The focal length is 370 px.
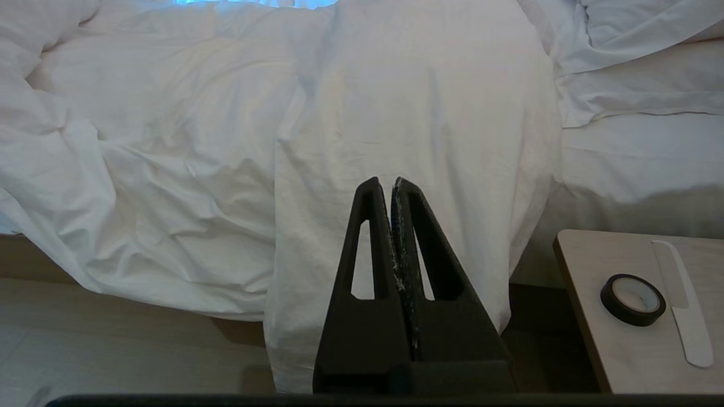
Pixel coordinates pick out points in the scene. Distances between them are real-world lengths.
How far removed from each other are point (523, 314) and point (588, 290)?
0.408 m

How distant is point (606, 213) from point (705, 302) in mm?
151

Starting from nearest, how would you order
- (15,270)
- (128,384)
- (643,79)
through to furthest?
(643,79)
(128,384)
(15,270)

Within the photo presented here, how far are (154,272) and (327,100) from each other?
1.126ft

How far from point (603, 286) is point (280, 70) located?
549 millimetres

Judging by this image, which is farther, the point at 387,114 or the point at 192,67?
the point at 192,67

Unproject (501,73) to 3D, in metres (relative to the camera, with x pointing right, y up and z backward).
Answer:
(0.189, 0.179, -0.503)

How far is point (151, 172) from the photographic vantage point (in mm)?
518

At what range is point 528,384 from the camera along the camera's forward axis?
0.814m

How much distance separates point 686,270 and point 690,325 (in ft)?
0.293

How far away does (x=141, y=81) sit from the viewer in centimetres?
59.0

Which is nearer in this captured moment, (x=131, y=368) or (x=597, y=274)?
(x=597, y=274)

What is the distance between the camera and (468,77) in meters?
0.490

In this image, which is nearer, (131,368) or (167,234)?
(167,234)

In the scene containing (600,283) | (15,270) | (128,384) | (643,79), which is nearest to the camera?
(600,283)

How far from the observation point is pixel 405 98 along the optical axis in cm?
47.8

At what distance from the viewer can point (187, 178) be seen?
50.7 cm

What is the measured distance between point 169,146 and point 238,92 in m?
0.130

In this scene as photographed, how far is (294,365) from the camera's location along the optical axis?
531mm

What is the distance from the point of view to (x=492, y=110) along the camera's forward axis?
471mm

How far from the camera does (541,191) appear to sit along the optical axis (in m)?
0.474

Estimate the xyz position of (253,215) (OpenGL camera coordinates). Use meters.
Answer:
(-0.157, -0.017, -0.515)

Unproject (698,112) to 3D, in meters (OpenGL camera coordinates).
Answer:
(0.506, 0.138, -0.550)
